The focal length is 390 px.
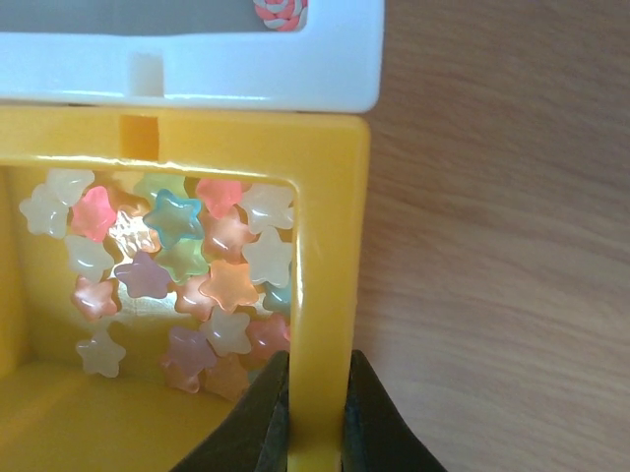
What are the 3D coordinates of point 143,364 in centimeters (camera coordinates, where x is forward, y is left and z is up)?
(14.4, 6.5, -4.8)

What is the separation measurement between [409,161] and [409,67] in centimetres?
3.0

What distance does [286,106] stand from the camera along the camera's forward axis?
6.0cm

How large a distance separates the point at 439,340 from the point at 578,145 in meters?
0.078

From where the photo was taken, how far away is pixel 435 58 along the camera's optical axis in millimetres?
120

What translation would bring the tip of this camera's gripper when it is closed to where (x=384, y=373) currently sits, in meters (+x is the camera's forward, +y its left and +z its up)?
(0.051, -0.025, -0.019)

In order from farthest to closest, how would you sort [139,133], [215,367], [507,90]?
[215,367]
[507,90]
[139,133]

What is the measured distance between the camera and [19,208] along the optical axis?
0.445 ft

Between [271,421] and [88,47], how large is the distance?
0.070 m

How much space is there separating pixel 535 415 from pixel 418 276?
0.066 m

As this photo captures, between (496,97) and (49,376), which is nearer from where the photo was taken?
(496,97)

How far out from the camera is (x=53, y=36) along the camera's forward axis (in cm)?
6.7

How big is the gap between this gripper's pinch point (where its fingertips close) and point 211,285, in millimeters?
53

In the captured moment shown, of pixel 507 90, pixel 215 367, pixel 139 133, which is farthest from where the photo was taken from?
pixel 215 367

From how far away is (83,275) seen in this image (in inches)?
5.47

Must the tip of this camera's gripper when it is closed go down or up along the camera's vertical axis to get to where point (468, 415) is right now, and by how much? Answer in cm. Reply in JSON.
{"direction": "down", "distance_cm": 3.4}

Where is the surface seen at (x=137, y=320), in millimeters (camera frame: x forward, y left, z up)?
(140, 65, -31)

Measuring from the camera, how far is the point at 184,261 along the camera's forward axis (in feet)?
0.428

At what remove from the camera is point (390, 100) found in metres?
0.125

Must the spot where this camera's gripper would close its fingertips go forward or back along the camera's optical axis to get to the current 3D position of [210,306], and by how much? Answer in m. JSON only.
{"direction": "forward", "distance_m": 0.037}

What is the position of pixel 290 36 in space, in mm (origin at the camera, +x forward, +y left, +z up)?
(57, 4, 29)

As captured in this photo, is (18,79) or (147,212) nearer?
(18,79)

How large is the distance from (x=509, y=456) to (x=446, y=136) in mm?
121

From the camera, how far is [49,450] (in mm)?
117

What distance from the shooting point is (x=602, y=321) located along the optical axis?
0.126 m

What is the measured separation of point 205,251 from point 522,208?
105 mm
